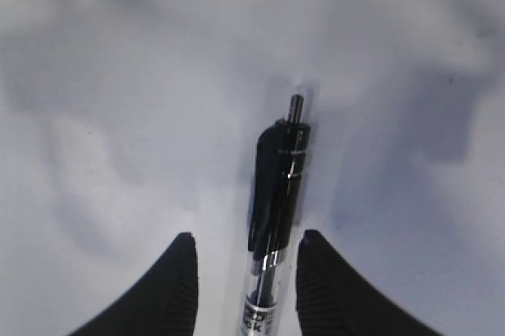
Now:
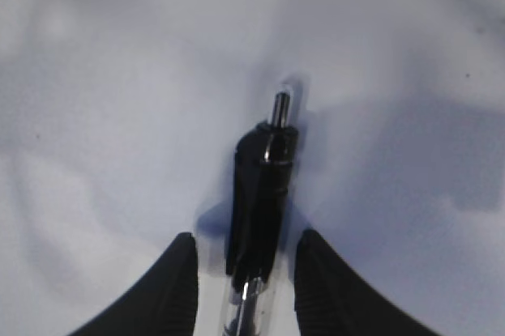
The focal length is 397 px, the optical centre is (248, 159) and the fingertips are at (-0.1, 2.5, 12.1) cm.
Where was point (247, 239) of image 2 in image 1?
[267, 217]
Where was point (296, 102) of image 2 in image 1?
[308, 102]
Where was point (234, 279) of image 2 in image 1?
[255, 253]
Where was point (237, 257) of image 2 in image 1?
[257, 234]
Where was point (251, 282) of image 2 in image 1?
[270, 255]
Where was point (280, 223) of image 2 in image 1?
[295, 203]
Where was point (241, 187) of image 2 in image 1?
[261, 173]
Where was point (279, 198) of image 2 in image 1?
[294, 182]
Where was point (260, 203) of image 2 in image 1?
[278, 186]
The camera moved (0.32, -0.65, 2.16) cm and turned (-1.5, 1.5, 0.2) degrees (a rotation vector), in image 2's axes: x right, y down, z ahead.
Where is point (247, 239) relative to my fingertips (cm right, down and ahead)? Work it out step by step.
In image 1: (267, 217)
Lens distortion: small
Without the rotation = (267, 217) rotated by (1.5, -1.5, -0.2) degrees = (257, 206)
Shift in y = 206 - 239 = -33 px
Pixels from centre = 206 - 159 = 47 px
Depth = (focal length × move down - pixels from centre × move ahead) / shift = (397 × (-0.65) - 47 × 2.16) / (-33) = (-258.05 - 101.52) / (-33) = -359.57 / (-33) = 10.9 cm
Right of the camera = (x - centre x) × depth / focal length = (247 - 248) × 10.9 / 397 = 0.0 cm
Down from the camera = (y - centre y) × depth / focal length = (239 - 159) × 10.9 / 397 = 2.2 cm
From the fingertips = (right, down, depth) - fingertips = (0.0, 2.2, 10.9) - (-0.1, 2.5, 12.1) = (0.1, -0.3, -1.2) cm
Would closing now pinch that exact spot? yes
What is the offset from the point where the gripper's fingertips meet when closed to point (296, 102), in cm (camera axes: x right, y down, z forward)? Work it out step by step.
In image 1: (308, 102)
Lens distortion: small
Without the rotation = (308, 102) rotated by (1.5, -1.5, -0.2) degrees = (297, 91)
Shift in y = 91 - 102 = -11 px
Pixels from centre = 91 - 159 = -68 px
Depth = (focal length × move down - pixels from centre × move ahead) / shift = (397 × (-0.65) - (-68) × 2.16) / (-11) = (-258.05 - (-146.88)) / (-11) = -111.17 / (-11) = 10.1 cm
Right of the camera = (x - centre x) × depth / focal length = (296 - 248) × 10.1 / 397 = 1.2 cm
Down from the camera = (y - centre y) × depth / focal length = (102 - 159) × 10.1 / 397 = -1.5 cm
From the fingertips = (right, down, depth) - fingertips = (1.2, -1.5, 10.1) - (-0.1, 2.5, 12.1) = (1.3, -4.0, -2.0) cm
Would closing now pinch that exact spot? no
